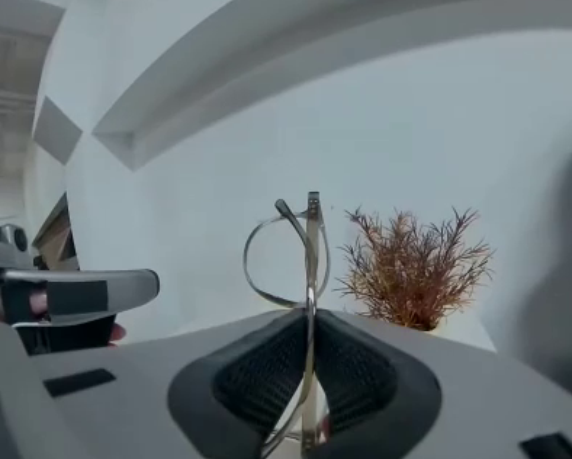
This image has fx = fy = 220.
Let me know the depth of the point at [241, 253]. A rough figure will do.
23 in

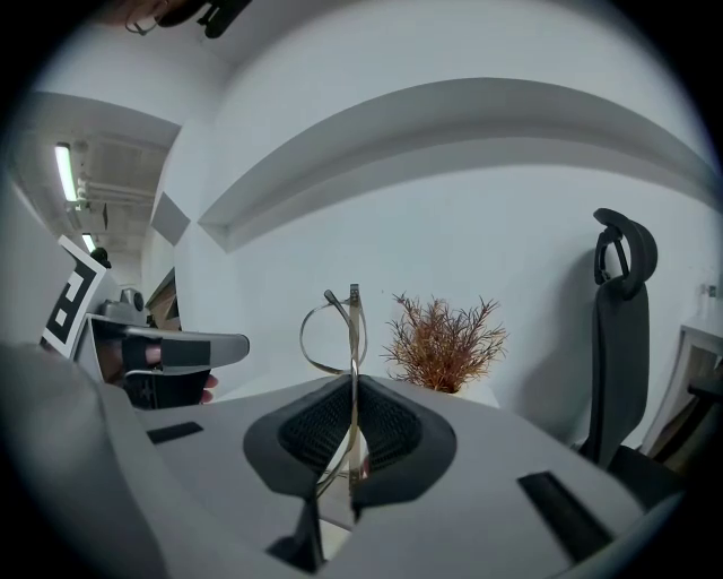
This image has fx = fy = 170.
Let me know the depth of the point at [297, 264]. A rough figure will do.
21 in

